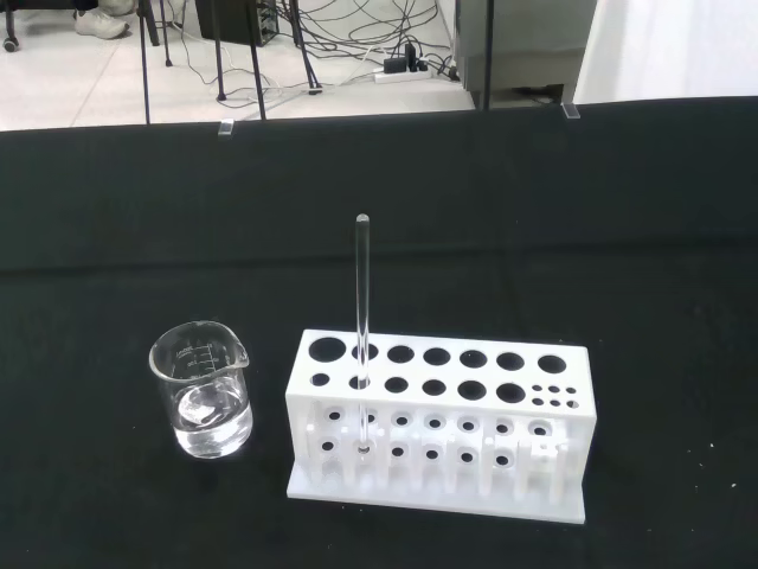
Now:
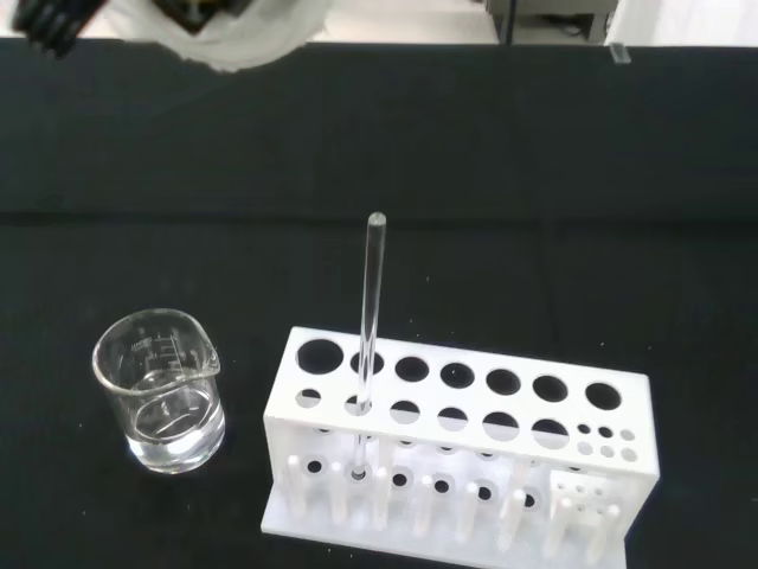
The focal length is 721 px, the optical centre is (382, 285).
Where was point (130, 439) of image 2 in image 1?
[178, 430]
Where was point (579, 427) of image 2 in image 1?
[533, 387]
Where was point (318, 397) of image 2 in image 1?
[327, 379]
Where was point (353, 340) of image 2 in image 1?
[353, 336]
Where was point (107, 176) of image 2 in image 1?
[141, 235]
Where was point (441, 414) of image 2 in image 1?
[424, 385]
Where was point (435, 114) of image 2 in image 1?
[414, 169]
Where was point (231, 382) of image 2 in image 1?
[257, 387]
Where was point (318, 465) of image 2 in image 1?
[330, 445]
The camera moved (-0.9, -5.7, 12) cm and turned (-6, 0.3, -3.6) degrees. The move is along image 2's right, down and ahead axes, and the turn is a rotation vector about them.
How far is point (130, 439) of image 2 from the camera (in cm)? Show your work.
Same point in image 1: (178, 430)
Lens distortion: small
With the camera's turn undone = (178, 430) rotated by (6, -0.3, 3.6) degrees = (171, 340)
Shift in y = 340 - 439 = -99 px
Pixels from centre = 340 - 285 = 55 px
Depth = (focal length × move down - pixels from centre × move ahead) / shift = (721 × (-5.7) - 55 × 12) / (-99) = (-4109.7 - 660) / (-99) = -4769.7 / (-99) = 48.2 cm
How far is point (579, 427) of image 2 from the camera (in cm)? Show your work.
Same point in image 1: (533, 387)
Lens distortion: small
With the camera's turn undone = (533, 387) rotated by (6, -0.3, 3.6) degrees = (523, 320)
Shift in y = 320 - 427 = -107 px
Pixels from centre = 320 - 285 = 35 px
Depth = (focal length × move down - pixels from centre × move ahead) / shift = (721 × (-5.7) - 35 × 12) / (-107) = (-4109.7 - 420) / (-107) = -4529.7 / (-107) = 42.3 cm
